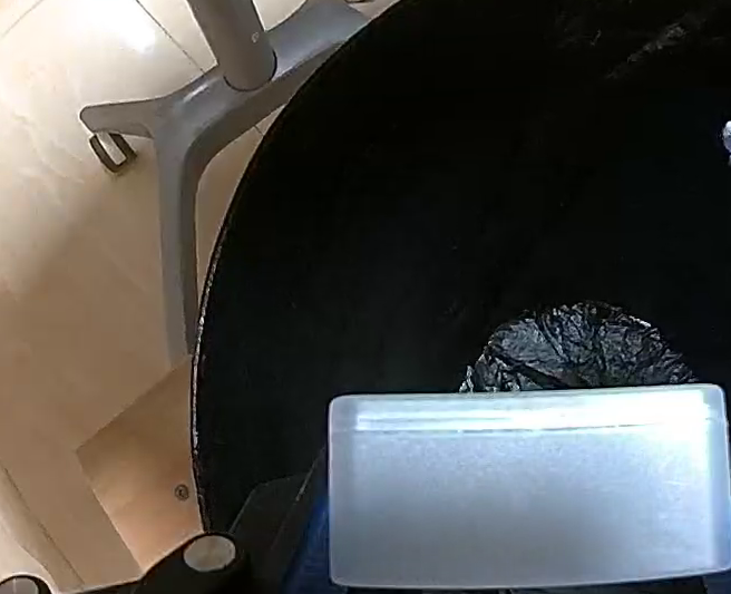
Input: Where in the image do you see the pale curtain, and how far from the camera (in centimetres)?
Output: not found
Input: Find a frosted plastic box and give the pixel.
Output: (529,490)
